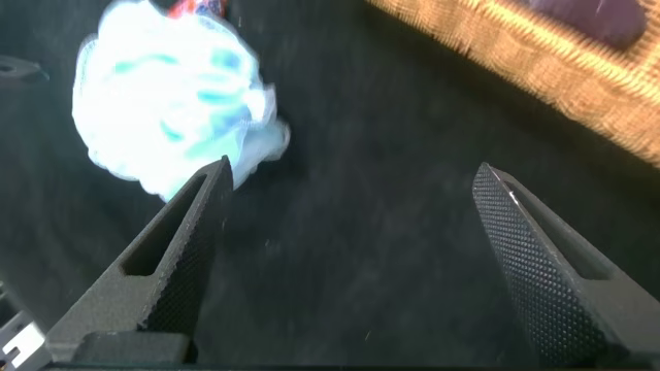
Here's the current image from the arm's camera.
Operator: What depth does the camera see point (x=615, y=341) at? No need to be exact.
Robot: Roughly 6 cm.
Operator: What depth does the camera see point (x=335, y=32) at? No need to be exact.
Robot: Roughly 28 cm.
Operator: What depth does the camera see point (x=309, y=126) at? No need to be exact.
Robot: Roughly 28 cm.
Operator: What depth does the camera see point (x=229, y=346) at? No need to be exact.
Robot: Roughly 29 cm.
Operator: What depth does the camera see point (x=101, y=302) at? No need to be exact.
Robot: Roughly 7 cm.
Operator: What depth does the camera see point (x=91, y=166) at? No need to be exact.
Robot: Roughly 34 cm.
